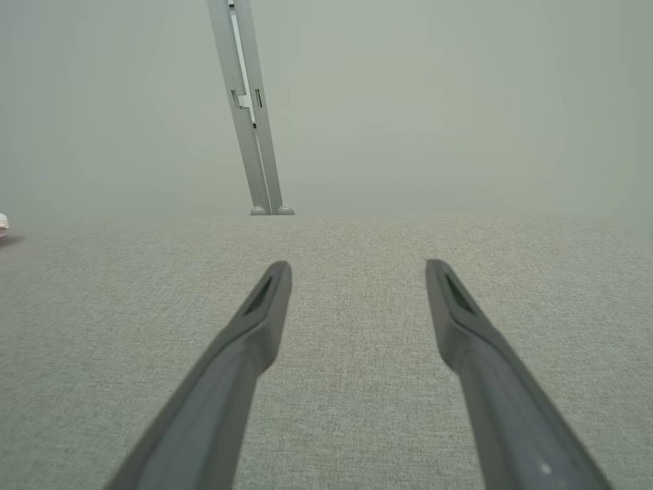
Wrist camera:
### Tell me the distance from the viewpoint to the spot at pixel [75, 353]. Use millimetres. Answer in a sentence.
Its depth is about 270 mm.

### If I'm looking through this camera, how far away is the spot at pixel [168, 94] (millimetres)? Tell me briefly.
723 mm from the camera.

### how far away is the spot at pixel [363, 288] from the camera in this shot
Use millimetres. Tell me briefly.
Close to 307 mm.

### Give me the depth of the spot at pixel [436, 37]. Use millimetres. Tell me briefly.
612 mm from the camera.

